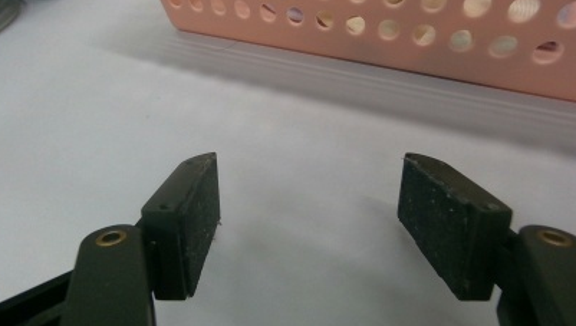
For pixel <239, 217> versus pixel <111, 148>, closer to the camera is pixel <239, 217>.
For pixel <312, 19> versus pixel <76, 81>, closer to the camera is pixel <312, 19>.
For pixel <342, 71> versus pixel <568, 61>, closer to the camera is pixel <568, 61>.
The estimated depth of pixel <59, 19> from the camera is 225 mm.
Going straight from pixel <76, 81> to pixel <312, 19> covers 141 mm.
